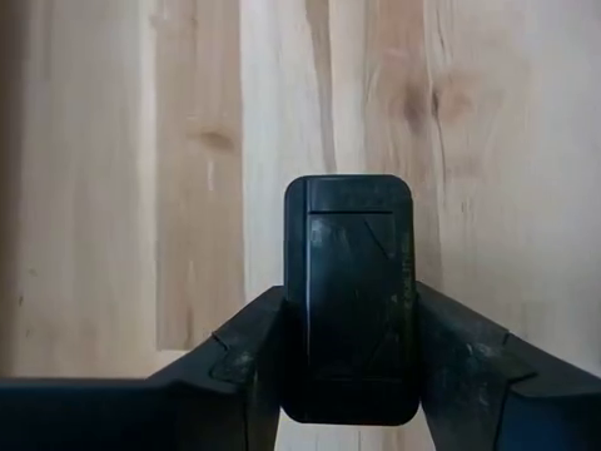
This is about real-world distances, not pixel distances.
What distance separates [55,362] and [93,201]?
81mm

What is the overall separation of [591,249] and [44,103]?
0.893 feet

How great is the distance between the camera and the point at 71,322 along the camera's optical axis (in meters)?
0.20

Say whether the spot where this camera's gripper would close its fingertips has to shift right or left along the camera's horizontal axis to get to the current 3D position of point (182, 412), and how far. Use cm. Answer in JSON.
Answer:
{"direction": "left", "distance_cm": 2.2}

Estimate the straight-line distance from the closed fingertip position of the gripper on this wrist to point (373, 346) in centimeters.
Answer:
2.4

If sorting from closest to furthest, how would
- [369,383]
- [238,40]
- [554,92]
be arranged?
[369,383], [554,92], [238,40]

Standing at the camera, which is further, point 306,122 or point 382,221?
point 306,122

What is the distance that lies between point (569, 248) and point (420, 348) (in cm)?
12.1

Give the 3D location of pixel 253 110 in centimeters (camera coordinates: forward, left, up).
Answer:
(19.6, 2.3, 5.5)

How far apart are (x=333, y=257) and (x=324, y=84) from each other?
0.13 metres

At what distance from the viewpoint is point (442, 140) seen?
0.18 m

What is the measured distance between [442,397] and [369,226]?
0.04 m

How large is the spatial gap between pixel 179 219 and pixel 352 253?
12.7 centimetres

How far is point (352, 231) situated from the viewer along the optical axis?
91 mm

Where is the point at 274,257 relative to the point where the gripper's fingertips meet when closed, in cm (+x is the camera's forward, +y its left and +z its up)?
(7.8, 2.3, 0.5)

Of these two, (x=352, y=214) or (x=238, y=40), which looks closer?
(x=352, y=214)

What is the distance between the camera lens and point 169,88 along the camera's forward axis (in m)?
0.20

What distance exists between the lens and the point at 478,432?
0.06m

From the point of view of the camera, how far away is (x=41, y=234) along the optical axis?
0.21 meters

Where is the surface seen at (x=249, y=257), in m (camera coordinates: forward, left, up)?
(0.189, 0.024, -0.015)

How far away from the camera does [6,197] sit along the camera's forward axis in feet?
0.69

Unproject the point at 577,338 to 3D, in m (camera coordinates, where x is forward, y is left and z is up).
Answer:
(0.165, -0.115, -0.047)

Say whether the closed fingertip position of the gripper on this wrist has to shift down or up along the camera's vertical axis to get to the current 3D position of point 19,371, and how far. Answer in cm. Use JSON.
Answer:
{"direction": "down", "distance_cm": 5.3}

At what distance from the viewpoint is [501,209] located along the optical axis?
0.574 ft

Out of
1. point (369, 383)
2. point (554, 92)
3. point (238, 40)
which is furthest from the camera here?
point (238, 40)

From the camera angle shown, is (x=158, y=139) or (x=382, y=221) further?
(x=158, y=139)

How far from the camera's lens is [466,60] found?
18.4 cm
